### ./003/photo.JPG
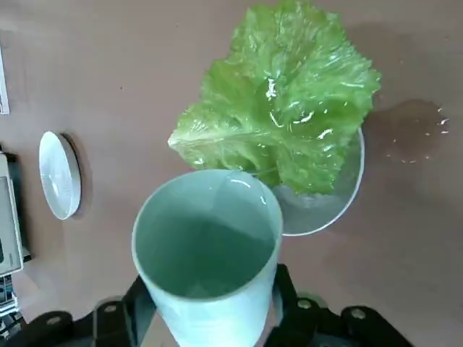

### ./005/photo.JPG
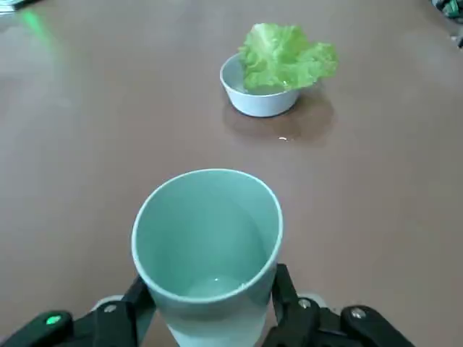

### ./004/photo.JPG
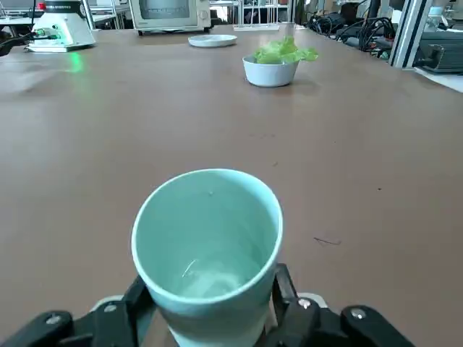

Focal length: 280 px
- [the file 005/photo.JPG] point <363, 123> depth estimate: 36.8 cm
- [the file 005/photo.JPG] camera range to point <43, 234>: 31.3 cm
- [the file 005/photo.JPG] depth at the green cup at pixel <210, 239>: 16.9 cm
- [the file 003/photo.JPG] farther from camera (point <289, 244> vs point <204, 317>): point <289, 244>
